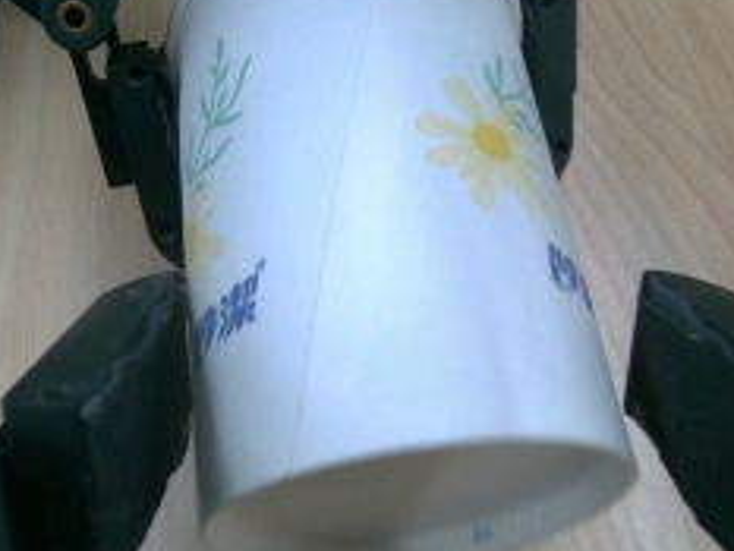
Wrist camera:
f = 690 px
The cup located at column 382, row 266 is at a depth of 3.1 inches.
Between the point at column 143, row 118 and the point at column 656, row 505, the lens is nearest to the point at column 143, row 118.
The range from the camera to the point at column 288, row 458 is 2.9 inches.
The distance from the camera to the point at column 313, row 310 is 3.1 inches.
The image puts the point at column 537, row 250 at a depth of 3.4 inches.
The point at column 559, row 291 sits 3.4 inches from the camera.
